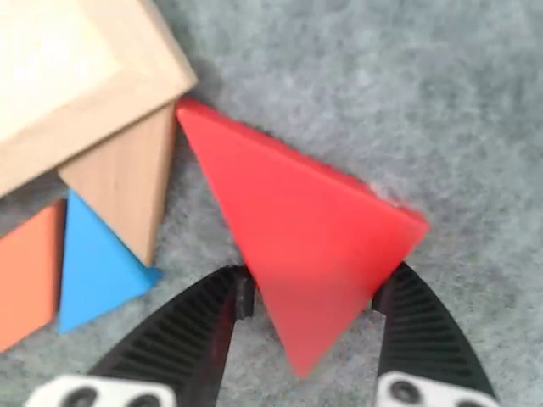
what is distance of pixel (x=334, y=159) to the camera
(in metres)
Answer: Approximately 0.103 m.
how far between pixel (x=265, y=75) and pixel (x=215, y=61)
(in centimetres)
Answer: approx 1.2 cm
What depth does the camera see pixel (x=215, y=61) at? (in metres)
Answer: It's about 0.090 m away.
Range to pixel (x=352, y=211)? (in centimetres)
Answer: Around 10.3 cm.
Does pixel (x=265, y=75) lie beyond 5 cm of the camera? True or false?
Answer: True.
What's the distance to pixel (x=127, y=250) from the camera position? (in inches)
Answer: It's 4.2 in away.
